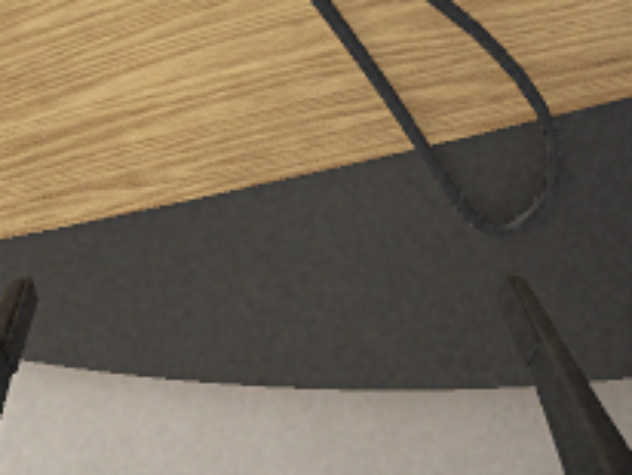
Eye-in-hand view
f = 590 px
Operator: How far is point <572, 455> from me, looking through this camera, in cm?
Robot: about 9.1 cm
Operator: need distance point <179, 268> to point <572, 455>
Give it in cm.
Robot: about 20.9 cm
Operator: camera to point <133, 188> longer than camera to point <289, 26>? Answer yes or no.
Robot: yes
